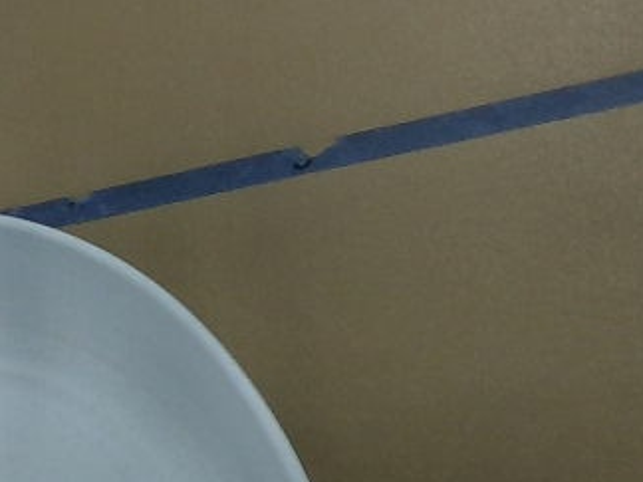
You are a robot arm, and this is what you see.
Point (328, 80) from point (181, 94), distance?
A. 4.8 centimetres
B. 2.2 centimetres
A. 4.8 centimetres

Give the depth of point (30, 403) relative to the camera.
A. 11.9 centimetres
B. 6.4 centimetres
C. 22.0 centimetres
C. 22.0 centimetres

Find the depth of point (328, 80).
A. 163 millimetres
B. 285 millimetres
B. 285 millimetres

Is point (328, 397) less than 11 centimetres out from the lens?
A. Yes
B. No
B. No

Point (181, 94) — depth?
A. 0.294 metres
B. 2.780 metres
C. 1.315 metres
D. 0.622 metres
A. 0.294 metres

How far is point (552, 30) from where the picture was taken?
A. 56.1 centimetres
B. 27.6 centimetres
B. 27.6 centimetres

